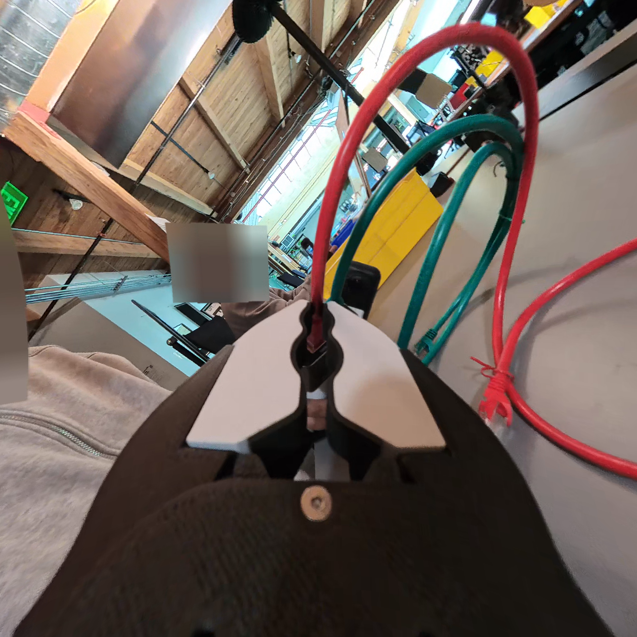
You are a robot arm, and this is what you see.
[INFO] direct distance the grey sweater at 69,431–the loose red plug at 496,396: 33.8 cm
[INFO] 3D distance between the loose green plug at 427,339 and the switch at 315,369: 11.1 cm
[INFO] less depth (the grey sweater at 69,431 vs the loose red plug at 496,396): the loose red plug
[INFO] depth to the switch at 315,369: 21.3 cm
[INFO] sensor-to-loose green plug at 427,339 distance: 24.9 cm
